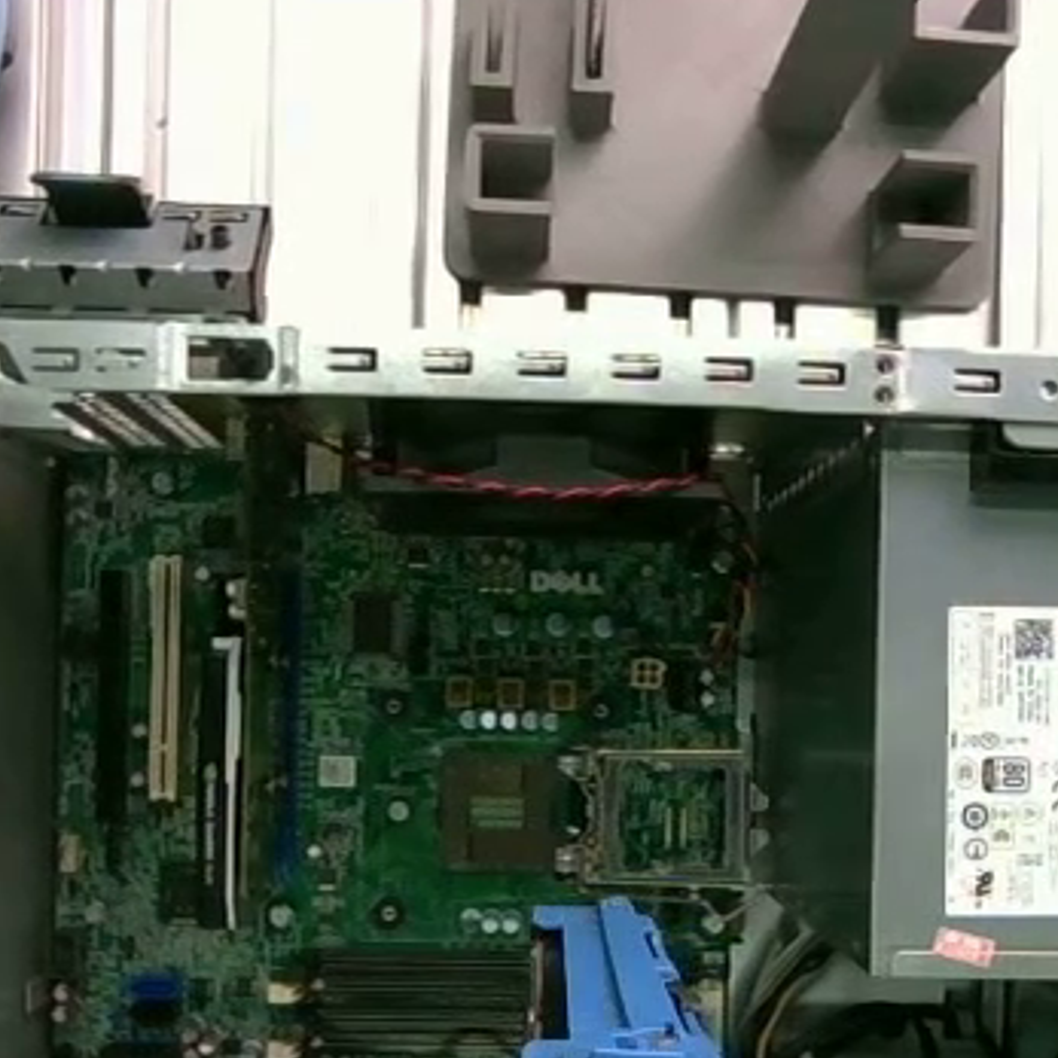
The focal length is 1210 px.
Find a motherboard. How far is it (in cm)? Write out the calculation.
Position in the image: (464, 782)
Endpoints: (63, 787), (748, 799)
Apparent span = sqrt((748 - 63)^2 + (799 - 787)^2) = 685 px
Physical span: about 24.4 cm
Depth = focal length * physical span / apparent span = 1210 * 24.4 / 685 = 43.1 cm
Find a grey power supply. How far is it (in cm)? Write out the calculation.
Position in the image: (1010, 748)
Endpoints: (984, 967), (995, 479)
Apparent span = sqrt((995 - 984)^2 + (967 - 479)^2) = 488 px
Physical span: about 12.2 cm
Depth = focal length * physical span / apparent span = 1210 * 12.2 / 488 = 30.2 cm
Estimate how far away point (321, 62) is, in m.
0.447
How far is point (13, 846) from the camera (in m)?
0.399
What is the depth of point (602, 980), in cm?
17.5
